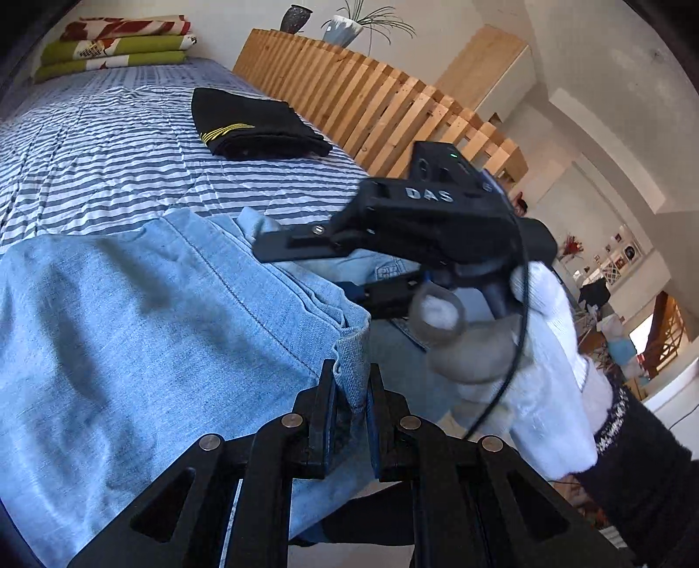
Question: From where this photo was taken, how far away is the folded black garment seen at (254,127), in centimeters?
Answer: approx. 38.1 cm

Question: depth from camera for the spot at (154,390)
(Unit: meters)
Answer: approx. 0.123 m

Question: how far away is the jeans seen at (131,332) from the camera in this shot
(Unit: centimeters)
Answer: approx. 13.1 cm

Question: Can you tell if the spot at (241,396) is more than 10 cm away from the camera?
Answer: yes

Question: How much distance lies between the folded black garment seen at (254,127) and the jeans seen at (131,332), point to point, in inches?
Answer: approx. 16.0 in

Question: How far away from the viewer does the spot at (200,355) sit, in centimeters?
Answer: approx. 14.6 cm

